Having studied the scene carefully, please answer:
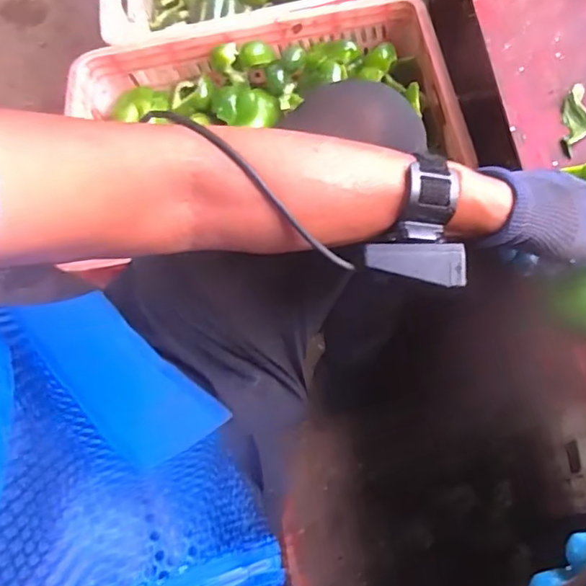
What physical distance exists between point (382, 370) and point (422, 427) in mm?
98

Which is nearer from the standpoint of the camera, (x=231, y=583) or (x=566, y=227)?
(x=231, y=583)

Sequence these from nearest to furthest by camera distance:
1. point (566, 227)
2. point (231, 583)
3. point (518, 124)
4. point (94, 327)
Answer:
1. point (231, 583)
2. point (566, 227)
3. point (94, 327)
4. point (518, 124)

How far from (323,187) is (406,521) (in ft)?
1.901

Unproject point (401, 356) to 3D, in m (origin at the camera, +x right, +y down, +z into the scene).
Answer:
(0.164, 0.089, 0.786)

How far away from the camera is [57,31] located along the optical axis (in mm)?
1276

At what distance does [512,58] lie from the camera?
22.28 inches

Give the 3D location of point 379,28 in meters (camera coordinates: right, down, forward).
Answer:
(0.134, -0.409, 0.782)

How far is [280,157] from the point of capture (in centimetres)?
33.1

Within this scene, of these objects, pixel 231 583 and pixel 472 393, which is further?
pixel 472 393

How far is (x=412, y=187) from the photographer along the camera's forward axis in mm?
341

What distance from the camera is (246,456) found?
0.464 m

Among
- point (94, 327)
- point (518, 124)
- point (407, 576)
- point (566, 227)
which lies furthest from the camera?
point (407, 576)

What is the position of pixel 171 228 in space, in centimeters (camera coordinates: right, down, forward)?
(-6.5, -3.9, 33.2)

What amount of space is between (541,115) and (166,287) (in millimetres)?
418

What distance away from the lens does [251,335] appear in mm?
470

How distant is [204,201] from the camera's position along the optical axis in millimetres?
332

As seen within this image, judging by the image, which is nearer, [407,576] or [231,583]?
[231,583]

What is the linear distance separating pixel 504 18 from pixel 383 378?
0.517 meters

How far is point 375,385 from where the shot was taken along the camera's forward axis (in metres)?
0.800

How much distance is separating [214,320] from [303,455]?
16.22 inches

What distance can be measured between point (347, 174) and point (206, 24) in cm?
56.1

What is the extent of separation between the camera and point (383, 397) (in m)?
0.796
